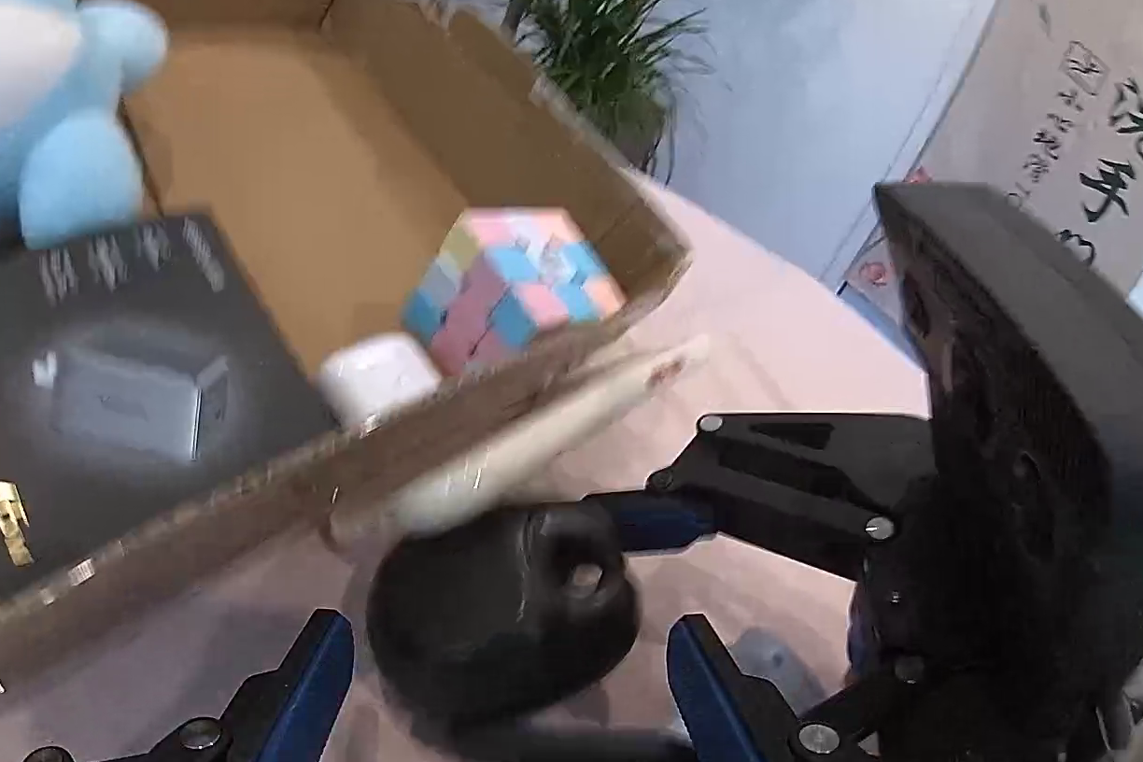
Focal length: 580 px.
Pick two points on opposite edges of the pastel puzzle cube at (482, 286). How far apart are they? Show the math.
Physical size: about 8.4 cm
Opposite edges: (404, 321), (587, 241)
Size in the image = sqrt((587 - 404)^2 + (321 - 241)^2) = 200 px
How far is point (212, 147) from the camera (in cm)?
24.7
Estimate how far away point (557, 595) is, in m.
0.13
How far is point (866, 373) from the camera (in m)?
0.46
